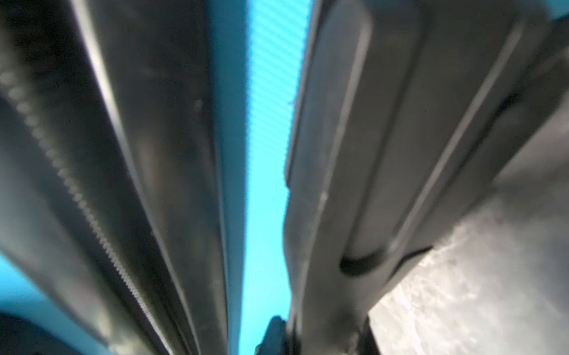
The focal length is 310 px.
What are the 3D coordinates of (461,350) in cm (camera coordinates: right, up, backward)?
(7.0, -6.3, -12.2)

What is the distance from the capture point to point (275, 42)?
49 mm

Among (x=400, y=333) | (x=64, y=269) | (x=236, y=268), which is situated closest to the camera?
(x=64, y=269)

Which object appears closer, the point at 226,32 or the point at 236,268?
the point at 226,32

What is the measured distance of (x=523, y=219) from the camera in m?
0.091

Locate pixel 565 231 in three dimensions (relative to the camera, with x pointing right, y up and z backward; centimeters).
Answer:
(7.6, -1.4, -7.9)

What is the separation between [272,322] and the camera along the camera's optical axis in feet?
0.275

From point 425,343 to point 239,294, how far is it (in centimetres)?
9.7

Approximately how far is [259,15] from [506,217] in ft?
0.320

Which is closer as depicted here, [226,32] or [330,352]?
[226,32]

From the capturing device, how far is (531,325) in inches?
3.58

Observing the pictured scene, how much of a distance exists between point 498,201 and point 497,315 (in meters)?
0.036

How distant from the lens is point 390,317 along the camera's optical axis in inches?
6.94

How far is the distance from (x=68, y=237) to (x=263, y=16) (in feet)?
0.176

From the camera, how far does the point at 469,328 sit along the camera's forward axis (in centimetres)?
11.7

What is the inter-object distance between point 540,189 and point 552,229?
0.035 ft

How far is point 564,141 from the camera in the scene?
0.253 ft

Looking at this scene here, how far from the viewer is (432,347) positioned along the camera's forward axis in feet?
0.461

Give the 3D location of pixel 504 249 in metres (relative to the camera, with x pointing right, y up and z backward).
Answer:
(0.072, -0.022, -0.098)

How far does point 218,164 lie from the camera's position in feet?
0.204

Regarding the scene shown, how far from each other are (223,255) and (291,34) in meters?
0.055

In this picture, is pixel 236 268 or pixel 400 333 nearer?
pixel 236 268

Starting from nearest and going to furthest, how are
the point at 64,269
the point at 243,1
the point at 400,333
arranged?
the point at 243,1, the point at 64,269, the point at 400,333
